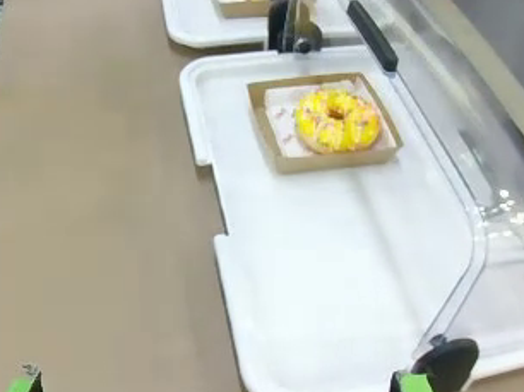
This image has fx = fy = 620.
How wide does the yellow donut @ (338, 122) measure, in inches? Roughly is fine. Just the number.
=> 4
